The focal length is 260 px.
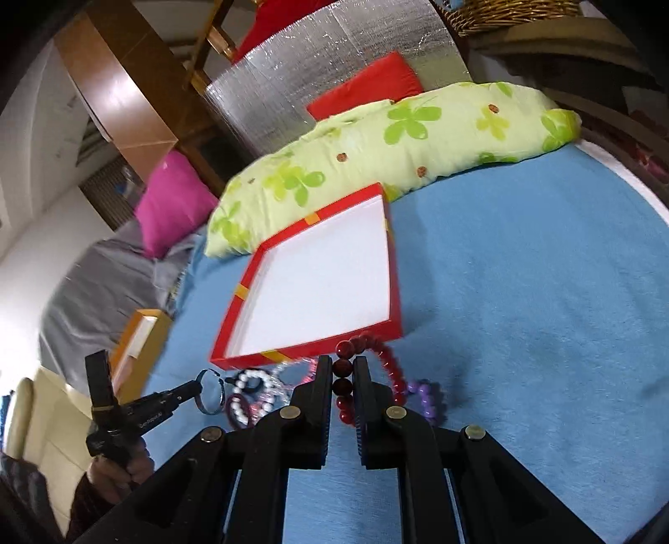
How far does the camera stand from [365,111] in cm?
58.4

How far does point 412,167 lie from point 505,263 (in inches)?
8.57

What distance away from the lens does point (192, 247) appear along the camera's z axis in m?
0.81

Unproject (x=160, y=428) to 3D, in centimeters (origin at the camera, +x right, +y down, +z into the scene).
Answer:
(-33.3, 24.8, 34.6)

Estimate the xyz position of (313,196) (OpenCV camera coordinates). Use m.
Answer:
(-0.046, -0.180, 0.441)

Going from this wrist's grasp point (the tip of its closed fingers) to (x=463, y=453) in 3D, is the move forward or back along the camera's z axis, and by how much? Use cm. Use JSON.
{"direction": "back", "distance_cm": 7.4}

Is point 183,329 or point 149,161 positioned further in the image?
point 149,161

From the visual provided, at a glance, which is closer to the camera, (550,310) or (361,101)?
(550,310)

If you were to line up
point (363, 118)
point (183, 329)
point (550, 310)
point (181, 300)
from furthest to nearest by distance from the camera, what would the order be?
1. point (181, 300)
2. point (183, 329)
3. point (363, 118)
4. point (550, 310)

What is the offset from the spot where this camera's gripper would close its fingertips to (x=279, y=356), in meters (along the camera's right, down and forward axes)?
(-0.066, 0.030, 0.141)

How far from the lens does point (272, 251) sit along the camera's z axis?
497 mm

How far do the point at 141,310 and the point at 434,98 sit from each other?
36.79 inches

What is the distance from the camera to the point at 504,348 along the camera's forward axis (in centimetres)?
16.7

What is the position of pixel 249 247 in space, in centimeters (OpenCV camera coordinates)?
(-19.8, -10.5, 54.0)

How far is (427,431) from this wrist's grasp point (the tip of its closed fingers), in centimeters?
7.0

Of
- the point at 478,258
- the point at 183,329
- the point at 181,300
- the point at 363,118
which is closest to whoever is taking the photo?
the point at 478,258

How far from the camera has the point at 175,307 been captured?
653mm

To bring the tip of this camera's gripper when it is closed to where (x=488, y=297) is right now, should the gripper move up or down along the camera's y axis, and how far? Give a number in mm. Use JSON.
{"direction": "up", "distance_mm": 35}

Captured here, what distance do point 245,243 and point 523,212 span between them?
516 millimetres

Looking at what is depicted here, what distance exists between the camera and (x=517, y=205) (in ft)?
0.81

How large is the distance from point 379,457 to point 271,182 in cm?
52.9

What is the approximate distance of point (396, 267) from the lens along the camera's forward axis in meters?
0.28

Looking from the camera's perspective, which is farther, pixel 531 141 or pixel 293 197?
pixel 293 197

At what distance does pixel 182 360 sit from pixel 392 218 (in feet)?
1.54

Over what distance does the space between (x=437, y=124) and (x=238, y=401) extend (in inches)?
18.51

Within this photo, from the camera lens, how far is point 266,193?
491mm

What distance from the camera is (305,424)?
0.07 metres
